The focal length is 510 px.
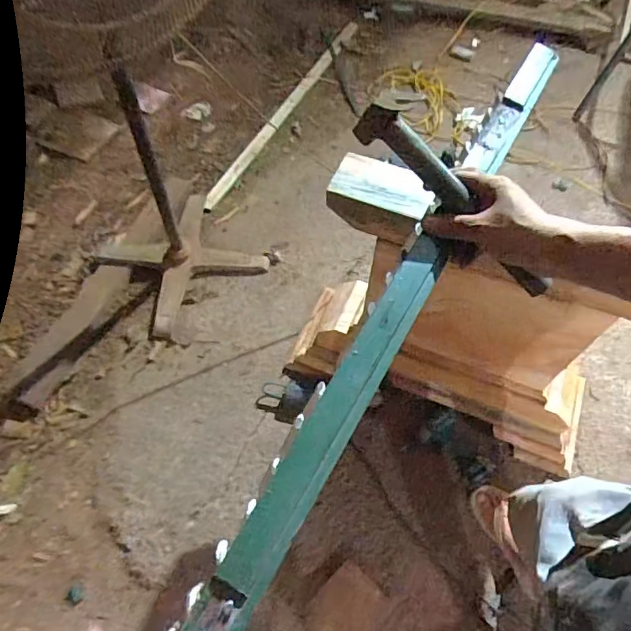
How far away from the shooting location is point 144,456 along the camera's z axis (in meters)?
1.26

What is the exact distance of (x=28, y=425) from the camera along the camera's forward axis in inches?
51.79

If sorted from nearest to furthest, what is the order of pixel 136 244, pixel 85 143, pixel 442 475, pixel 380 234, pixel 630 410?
pixel 380 234, pixel 442 475, pixel 630 410, pixel 136 244, pixel 85 143

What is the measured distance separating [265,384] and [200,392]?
17.4cm

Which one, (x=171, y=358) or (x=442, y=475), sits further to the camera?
(x=171, y=358)

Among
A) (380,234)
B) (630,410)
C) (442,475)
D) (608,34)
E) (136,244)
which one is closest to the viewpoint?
(380,234)

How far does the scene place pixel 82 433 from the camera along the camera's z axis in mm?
1301

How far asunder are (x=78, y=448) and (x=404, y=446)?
2.692ft

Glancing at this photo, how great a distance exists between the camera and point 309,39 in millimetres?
1938

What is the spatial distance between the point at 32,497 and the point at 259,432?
0.56 metres

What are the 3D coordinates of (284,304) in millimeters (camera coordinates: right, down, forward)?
(-92, -31, 1496)

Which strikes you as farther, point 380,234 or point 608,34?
point 608,34

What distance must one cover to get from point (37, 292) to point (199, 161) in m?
0.68

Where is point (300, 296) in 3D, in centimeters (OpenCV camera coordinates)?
(-4.5, -5.7, 150.8)

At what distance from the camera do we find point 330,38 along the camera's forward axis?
6.690 feet

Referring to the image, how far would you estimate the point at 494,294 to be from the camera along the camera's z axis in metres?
0.97

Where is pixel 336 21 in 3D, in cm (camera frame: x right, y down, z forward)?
(9.5, -132.8, 230.4)

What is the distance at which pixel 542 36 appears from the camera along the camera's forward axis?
2.17m

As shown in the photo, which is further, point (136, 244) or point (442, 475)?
point (136, 244)

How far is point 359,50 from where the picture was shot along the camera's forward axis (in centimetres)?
202.6

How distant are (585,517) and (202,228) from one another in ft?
4.30

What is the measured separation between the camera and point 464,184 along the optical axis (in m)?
0.51

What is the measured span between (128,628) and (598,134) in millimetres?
2154
